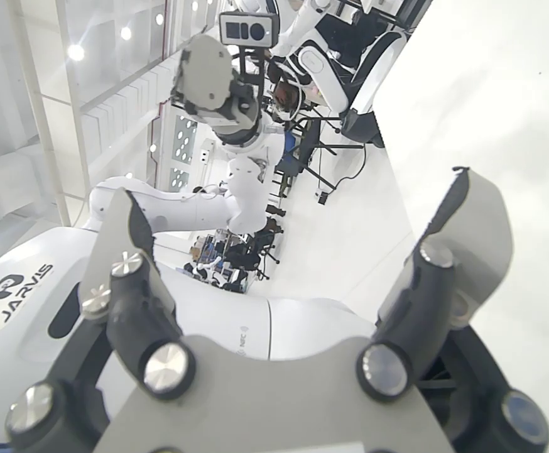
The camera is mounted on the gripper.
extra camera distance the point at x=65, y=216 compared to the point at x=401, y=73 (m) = 4.25
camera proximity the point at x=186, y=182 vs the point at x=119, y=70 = point at x=119, y=70
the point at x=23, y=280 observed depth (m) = 0.39
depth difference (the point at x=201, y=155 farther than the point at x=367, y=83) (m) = 3.83
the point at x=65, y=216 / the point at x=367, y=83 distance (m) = 4.97
